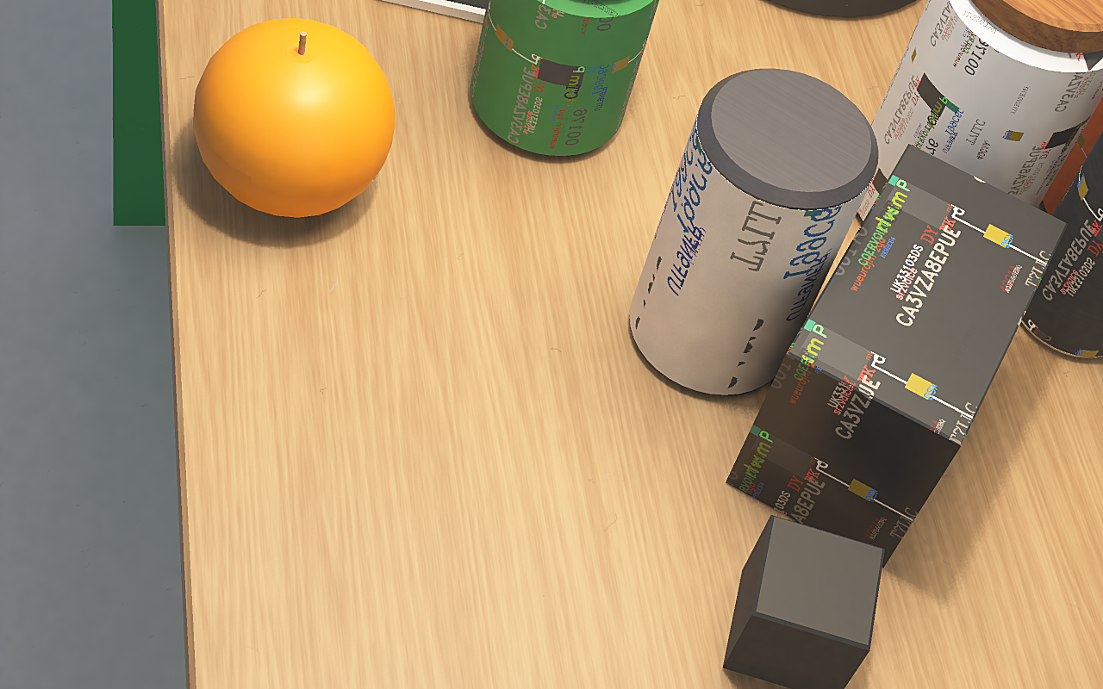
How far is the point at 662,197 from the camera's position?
31.89 inches

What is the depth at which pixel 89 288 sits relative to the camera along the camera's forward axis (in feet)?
5.923

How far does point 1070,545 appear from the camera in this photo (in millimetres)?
741

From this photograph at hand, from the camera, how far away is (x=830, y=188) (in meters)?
0.661

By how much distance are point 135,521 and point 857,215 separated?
100.0cm

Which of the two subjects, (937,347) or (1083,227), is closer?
(937,347)

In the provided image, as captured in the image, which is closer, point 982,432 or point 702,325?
point 702,325

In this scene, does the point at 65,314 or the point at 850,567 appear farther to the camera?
the point at 65,314

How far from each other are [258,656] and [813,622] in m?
0.189

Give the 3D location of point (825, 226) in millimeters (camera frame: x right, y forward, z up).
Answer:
(96, 671, 41)

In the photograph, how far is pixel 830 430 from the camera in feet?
2.228

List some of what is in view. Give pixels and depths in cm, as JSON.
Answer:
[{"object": "can", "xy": [750, 228], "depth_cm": 67.0}, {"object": "box", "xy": [897, 353], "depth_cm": 67.0}]

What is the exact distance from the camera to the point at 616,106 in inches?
31.37

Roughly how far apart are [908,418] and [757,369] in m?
0.095

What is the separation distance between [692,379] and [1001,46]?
0.558ft

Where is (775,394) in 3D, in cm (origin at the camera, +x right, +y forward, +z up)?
(7.9, 68.0, -1.8)

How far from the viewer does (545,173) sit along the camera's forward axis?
806 millimetres

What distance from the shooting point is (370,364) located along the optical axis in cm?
73.3
